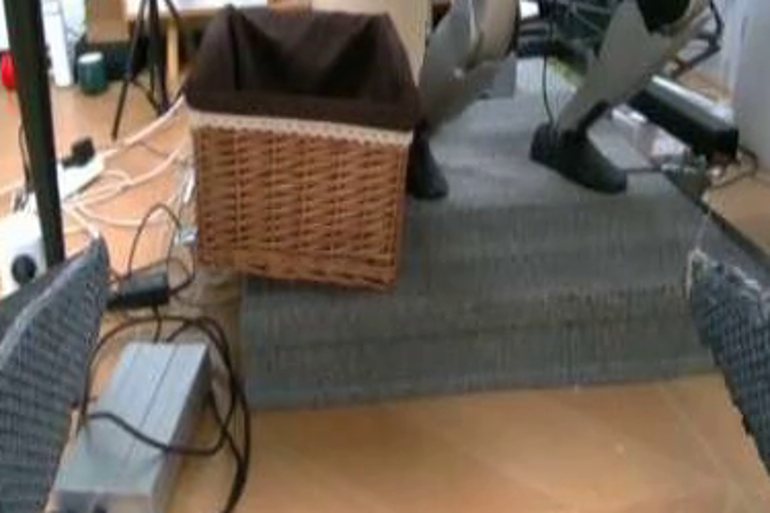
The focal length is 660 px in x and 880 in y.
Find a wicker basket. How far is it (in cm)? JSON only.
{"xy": [300, 198], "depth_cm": 92.5}
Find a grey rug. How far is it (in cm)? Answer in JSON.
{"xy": [539, 282], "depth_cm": 97.2}
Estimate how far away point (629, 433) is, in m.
0.898
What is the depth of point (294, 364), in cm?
94.8
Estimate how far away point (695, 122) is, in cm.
131.5
